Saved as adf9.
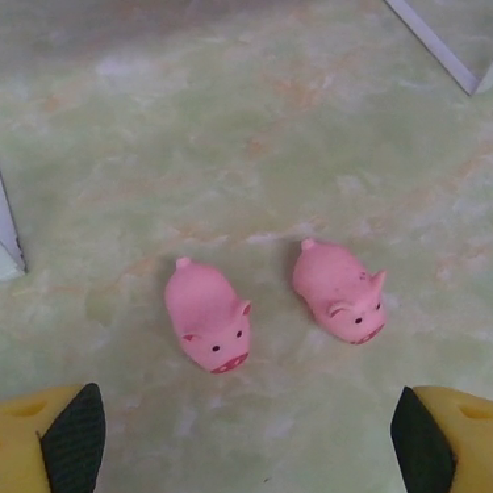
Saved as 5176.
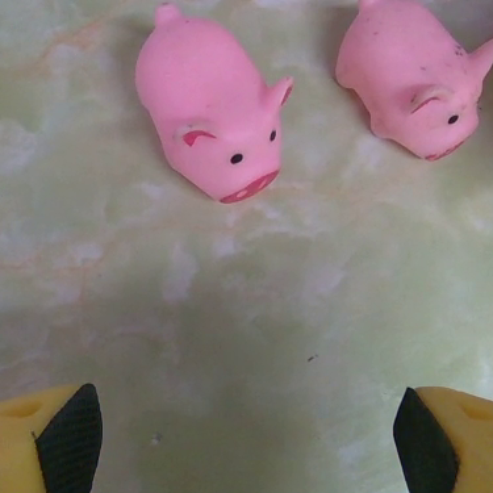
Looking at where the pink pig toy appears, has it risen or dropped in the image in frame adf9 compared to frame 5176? dropped
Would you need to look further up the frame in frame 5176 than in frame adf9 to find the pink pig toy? yes
